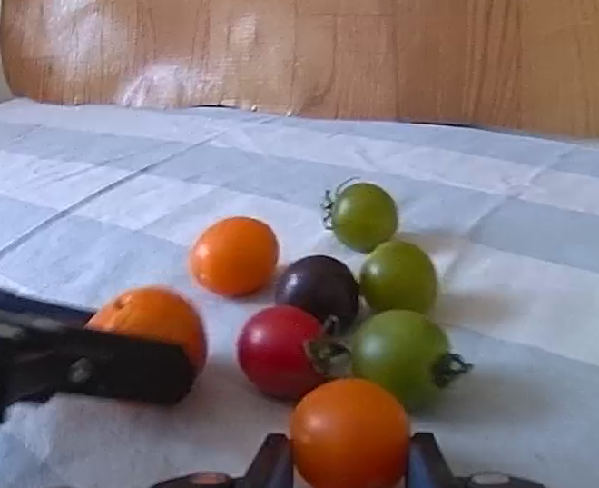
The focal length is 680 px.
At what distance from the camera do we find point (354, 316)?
0.741 feet

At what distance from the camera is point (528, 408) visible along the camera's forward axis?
0.185 m

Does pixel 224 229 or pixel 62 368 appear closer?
pixel 62 368

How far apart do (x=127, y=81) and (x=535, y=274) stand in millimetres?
469

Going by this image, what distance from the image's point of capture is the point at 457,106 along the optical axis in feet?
1.510

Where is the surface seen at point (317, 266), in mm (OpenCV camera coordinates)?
(6, 8, 226)

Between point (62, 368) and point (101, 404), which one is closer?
point (62, 368)

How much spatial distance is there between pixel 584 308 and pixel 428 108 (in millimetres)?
272

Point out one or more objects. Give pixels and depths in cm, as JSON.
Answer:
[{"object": "small orange tomato", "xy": [350, 441], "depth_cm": 13.3}, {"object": "mandarin", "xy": [153, 318], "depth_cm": 19.8}, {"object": "red tomato", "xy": [282, 350], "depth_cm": 19.5}]

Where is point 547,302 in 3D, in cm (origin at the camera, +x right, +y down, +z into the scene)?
(9.1, 2.1, 23.6)

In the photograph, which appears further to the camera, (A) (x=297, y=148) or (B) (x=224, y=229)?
(A) (x=297, y=148)

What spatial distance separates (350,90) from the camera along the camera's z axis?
1.639 feet

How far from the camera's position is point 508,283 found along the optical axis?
250 millimetres

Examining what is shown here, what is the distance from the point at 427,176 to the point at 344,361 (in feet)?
0.633

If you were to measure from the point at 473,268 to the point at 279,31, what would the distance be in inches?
12.69

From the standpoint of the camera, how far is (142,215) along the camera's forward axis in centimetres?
34.7

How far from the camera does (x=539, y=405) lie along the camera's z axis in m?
0.186

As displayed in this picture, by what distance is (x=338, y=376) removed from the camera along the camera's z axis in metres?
0.197
